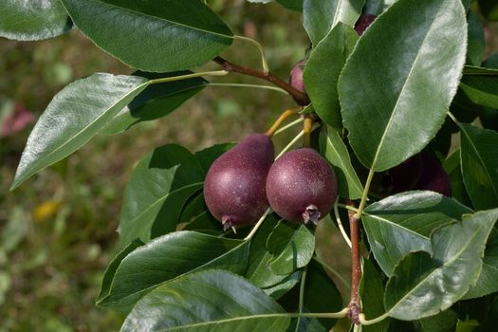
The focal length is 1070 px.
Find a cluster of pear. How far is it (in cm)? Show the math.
Pixel: (268, 184)
Edge pixels: (205, 184), (336, 184)
Apparent span = 336 - 205 = 131 px
Real span ≈ 6.6 cm
Depth = focal length * real span / apparent span = 1070 * 6.6 / 131 = 53.9 cm
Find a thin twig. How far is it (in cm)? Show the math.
Pixel: (266, 77)
Edge pixels: (214, 58), (308, 99)
Apparent span = sqrt((308 - 214)^2 + (99 - 58)^2) = 103 px
Real span ≈ 5.7 cm
Depth = focal length * real span / apparent span = 1070 * 5.7 / 103 = 59.2 cm
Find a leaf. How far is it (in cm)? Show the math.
Pixel: (170, 264)
Edge pixels: (98, 304), (244, 241)
Apparent span = sqrt((244 - 98)^2 + (304 - 241)^2) = 159 px
Real span ≈ 8.0 cm
Depth = focal length * real span / apparent span = 1070 * 8.0 / 159 = 53.8 cm
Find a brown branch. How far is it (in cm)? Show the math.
Pixel: (355, 267)
Edge pixels: (352, 201), (357, 324)
Apparent span = sqrt((357 - 352)^2 + (324 - 201)^2) = 123 px
Real span ≈ 6.1 cm
Depth = focal length * real span / apparent span = 1070 * 6.1 / 123 = 53.1 cm
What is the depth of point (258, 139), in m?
0.58
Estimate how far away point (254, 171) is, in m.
0.55
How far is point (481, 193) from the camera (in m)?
0.59
